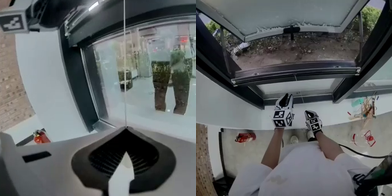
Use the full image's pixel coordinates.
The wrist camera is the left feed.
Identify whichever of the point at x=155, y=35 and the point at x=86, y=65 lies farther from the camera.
the point at x=86, y=65
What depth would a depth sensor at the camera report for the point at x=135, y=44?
about 27.5 cm
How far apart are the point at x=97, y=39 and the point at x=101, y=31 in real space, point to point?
about 10.1 cm
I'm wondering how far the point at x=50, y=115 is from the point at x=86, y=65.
about 38.8 cm
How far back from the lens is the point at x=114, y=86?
about 49.1 cm
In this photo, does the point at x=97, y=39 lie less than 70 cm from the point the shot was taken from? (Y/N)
Y
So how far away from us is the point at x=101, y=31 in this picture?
about 27.8 cm
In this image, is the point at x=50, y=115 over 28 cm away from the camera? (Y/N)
Y
